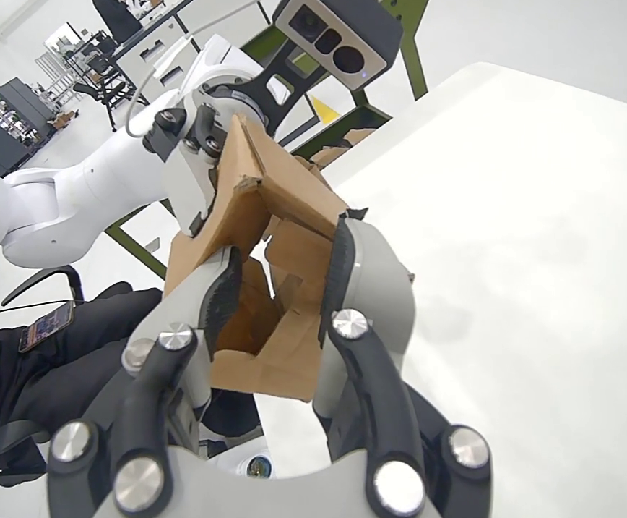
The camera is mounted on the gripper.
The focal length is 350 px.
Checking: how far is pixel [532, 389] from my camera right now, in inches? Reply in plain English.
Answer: Close to 12.9 inches.
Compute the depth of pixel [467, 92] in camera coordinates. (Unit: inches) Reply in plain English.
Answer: The depth is 23.5 inches.
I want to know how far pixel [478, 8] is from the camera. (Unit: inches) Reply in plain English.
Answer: Its depth is about 84.3 inches.
